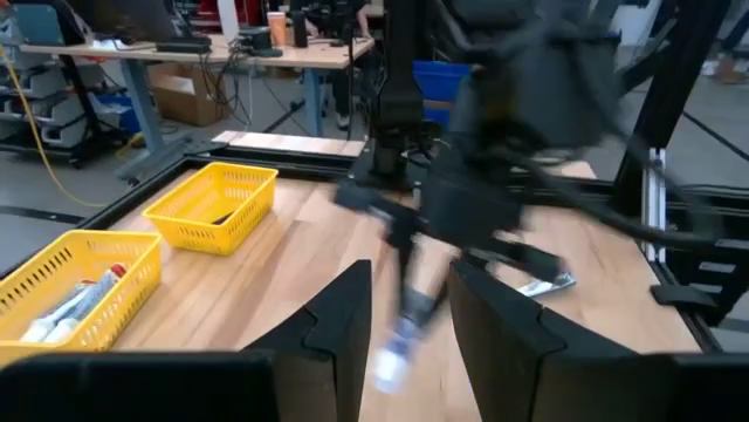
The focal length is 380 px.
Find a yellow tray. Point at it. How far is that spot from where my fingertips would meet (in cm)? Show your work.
Where the fingertips would meet: pixel (412, 280), depth ≈ 11.0 cm
Yellow tray: pixel (229, 189), depth ≈ 58.6 cm
Ahead = object depth - fingertip depth = 58.6 - 11.0 = 47.6 cm
Right of the fingertips ≈ -23.9 cm
Down from the fingertips ≈ -5.8 cm
Distance = sqrt(ahead^2 + right^2 + down^2) = sqrt(47.6^2 + (-23.9)^2 + (-5.8)^2) = 53.6 cm
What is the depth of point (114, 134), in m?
2.82
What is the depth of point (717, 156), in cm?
273.8
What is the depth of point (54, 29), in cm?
200.2
